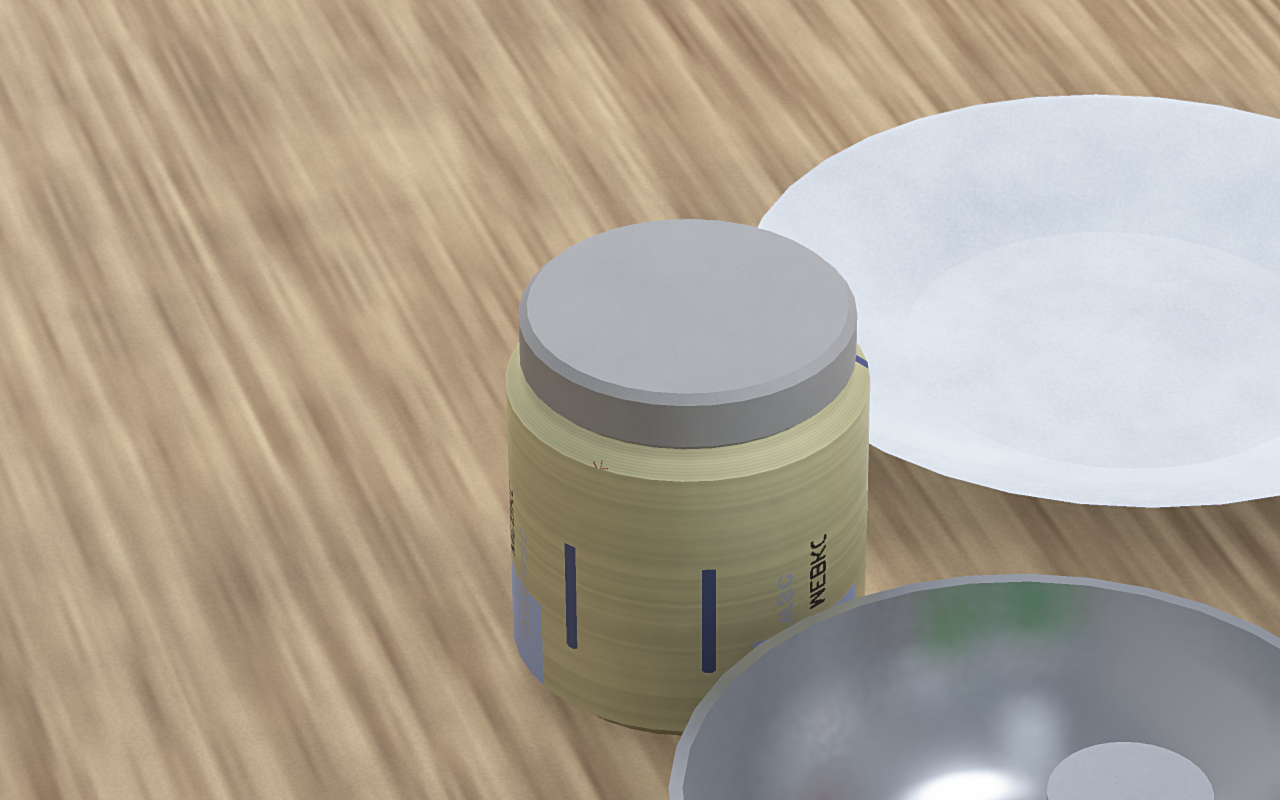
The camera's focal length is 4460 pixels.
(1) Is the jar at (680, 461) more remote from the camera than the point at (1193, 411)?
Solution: No
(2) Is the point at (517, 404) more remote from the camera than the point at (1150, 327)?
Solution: No
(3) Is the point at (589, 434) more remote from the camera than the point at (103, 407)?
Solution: No
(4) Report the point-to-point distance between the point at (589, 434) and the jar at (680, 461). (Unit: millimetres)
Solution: 22 millimetres
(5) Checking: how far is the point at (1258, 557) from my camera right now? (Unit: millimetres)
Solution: 1094 millimetres
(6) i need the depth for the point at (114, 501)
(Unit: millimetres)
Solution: 1117 millimetres
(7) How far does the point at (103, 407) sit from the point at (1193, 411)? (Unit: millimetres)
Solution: 281 millimetres
